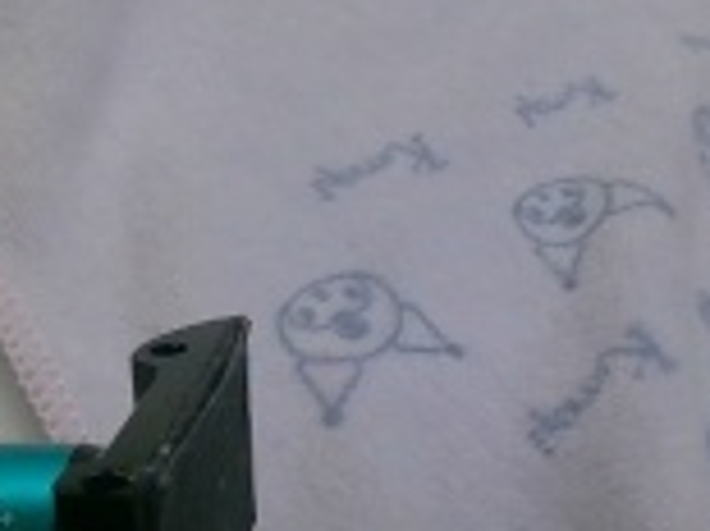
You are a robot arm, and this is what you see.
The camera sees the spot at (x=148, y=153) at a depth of 18.2cm.
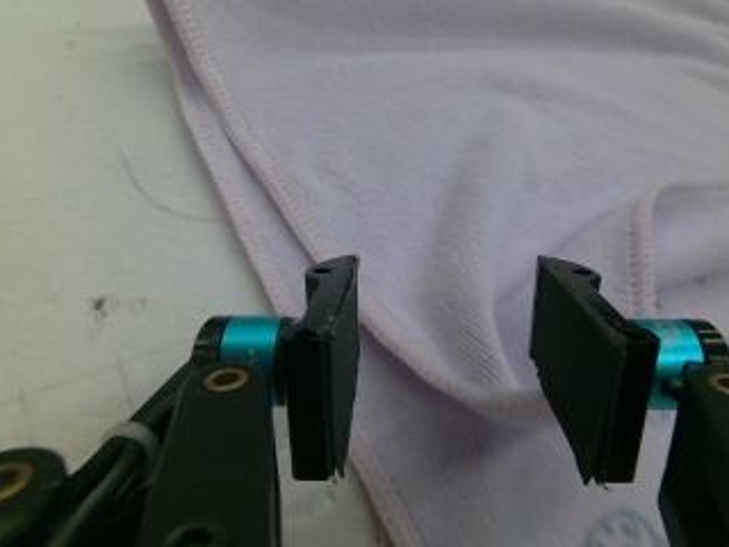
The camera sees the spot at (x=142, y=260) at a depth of 14.0cm.
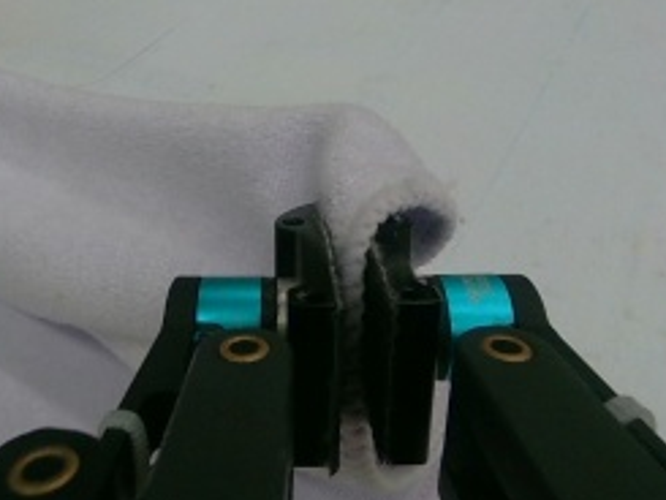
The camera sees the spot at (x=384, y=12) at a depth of 32.9cm.
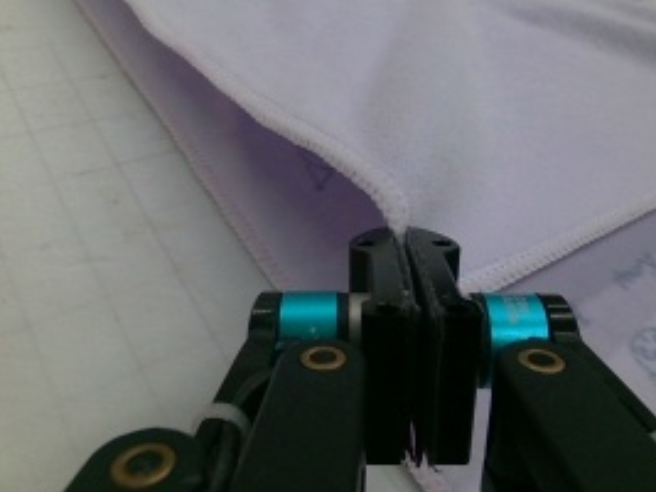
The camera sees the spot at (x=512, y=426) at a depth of 6.7cm.
